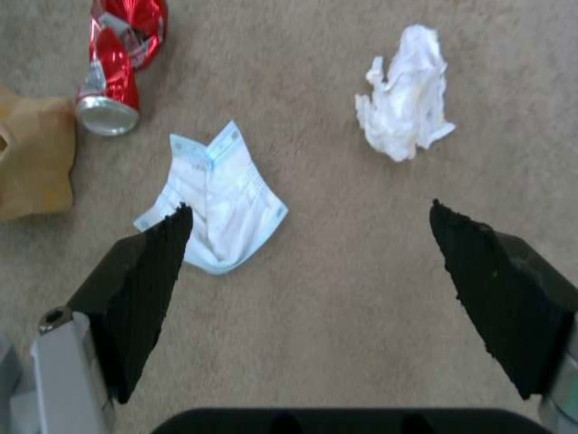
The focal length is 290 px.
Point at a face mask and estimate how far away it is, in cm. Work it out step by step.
Pixel: (217, 198)
Edges: (170, 165), (272, 233)
Apparent size = √((272 − 170)² + (233 − 165)²) = 123 px
Real size ≈ 11.6 cm
Depth = focal length × real size ÷ apparent size = 290 × 11.6 ÷ 123 = 27.3 cm
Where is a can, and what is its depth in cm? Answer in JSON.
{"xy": [121, 66], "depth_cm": 27.0}
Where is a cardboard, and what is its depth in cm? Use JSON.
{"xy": [34, 157], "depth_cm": 25.7}
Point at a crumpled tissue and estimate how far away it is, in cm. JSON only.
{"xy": [406, 93], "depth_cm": 27.5}
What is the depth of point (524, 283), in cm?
7.9
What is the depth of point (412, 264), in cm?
27.2
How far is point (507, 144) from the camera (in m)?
0.287
